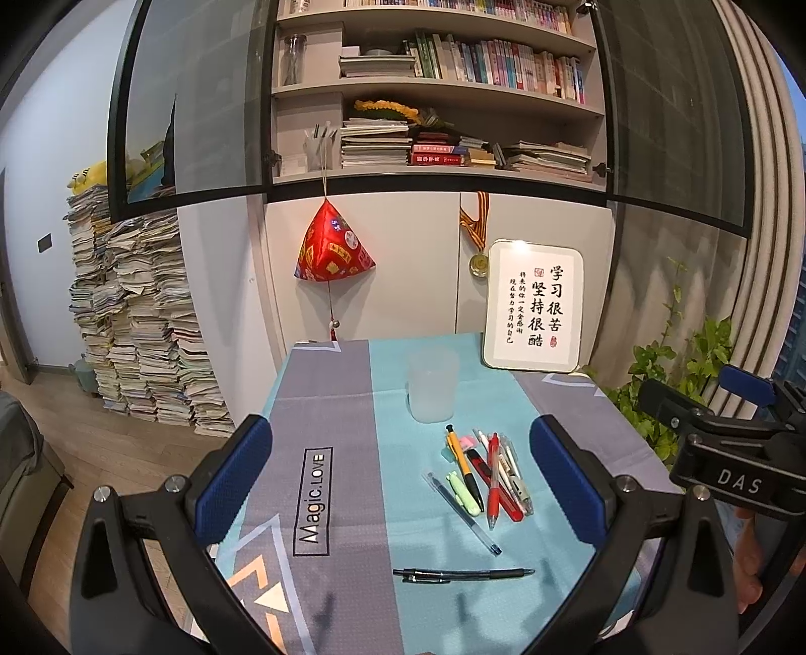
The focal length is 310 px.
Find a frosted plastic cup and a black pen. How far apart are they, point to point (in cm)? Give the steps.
Frosted plastic cup: pixel (432, 386), depth ≈ 40.5 cm
Black pen: pixel (464, 575), depth ≈ 22.3 cm
Difference across the image ≈ 16.1 cm
Depth difference = 40.5 − 22.3 = 18.2 cm
Distance = √(difference across the image² + depth difference²) = √(16.1² + 18.2²) = 24.3 cm
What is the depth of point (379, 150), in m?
0.73
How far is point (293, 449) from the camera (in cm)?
38.1
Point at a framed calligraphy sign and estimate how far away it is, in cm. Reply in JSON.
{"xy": [534, 305], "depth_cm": 53.9}
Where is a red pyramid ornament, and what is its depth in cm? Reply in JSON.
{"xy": [333, 250], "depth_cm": 64.9}
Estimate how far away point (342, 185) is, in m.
0.73
